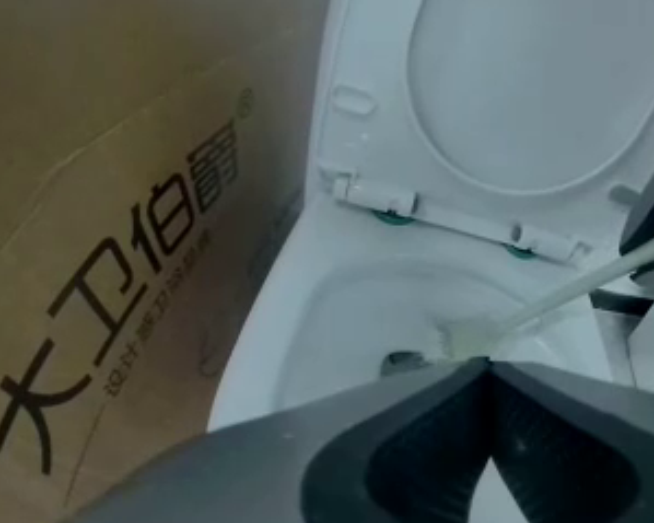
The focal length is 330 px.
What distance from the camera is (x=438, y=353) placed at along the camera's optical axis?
462 mm

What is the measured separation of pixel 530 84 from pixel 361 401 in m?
0.29

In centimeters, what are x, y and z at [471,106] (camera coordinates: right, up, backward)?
(12.5, 14.5, -26.4)

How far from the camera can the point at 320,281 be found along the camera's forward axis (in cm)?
33.1

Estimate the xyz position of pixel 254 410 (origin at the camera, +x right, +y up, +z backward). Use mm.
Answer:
(-56, -106, -251)

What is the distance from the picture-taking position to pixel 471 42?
22.8cm

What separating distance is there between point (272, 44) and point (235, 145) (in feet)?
0.41

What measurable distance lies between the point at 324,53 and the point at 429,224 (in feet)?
1.11

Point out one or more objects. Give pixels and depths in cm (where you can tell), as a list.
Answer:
- brush handle (539, 309)
- bowl (320, 298): 34.7 cm

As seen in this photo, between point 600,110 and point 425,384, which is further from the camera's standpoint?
point 600,110

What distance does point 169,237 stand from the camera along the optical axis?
1.089 feet

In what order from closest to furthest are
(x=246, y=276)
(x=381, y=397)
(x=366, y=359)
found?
(x=381, y=397), (x=366, y=359), (x=246, y=276)

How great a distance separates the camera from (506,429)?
9.2 centimetres

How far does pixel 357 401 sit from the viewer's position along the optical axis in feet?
0.29

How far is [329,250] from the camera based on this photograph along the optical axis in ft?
1.15

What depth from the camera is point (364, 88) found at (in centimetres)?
27.6

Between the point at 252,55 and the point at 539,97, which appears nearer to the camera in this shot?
the point at 539,97

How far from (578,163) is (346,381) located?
363 millimetres
